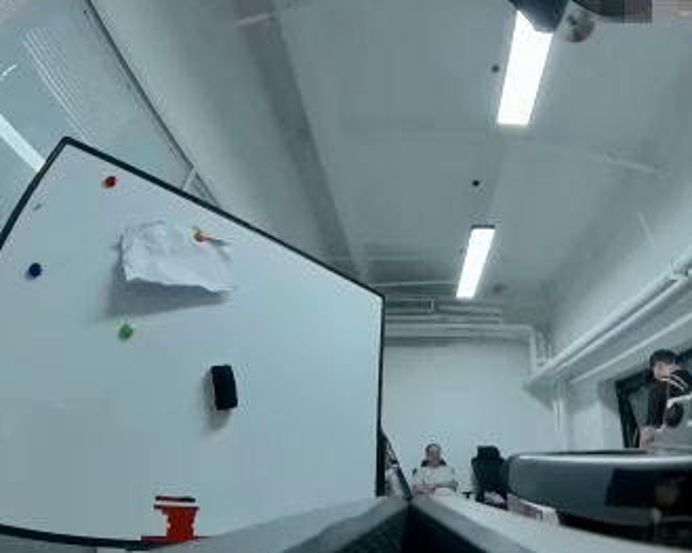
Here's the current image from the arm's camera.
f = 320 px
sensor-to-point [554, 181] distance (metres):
2.71
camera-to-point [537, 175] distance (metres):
2.72
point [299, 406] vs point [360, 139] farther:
point [360, 139]
